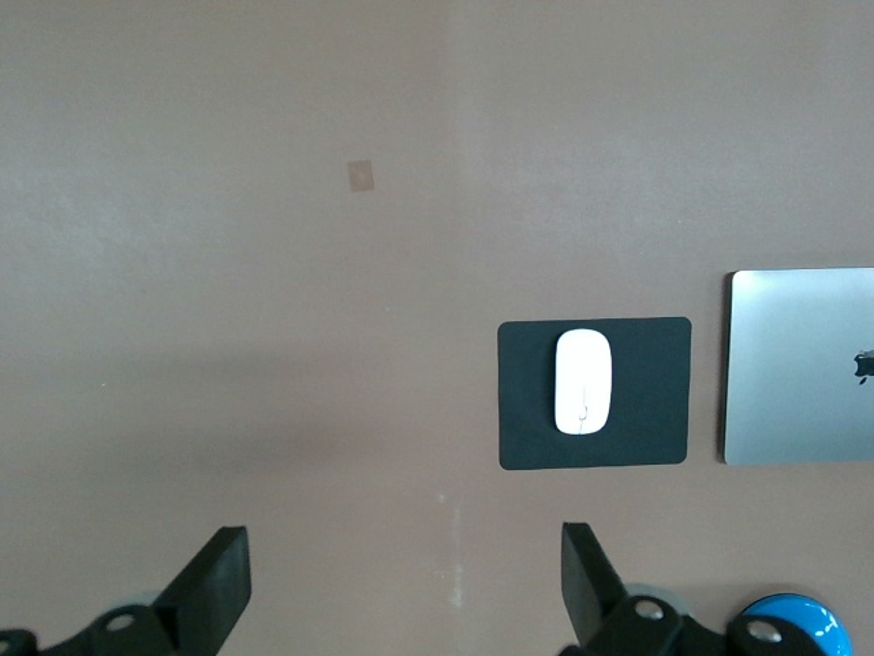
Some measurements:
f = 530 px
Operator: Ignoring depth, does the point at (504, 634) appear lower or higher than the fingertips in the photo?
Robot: lower
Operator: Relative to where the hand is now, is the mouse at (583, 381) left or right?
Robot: right
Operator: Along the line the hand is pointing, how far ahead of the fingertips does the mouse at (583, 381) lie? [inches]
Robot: 15.5
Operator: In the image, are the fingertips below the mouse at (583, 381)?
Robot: yes
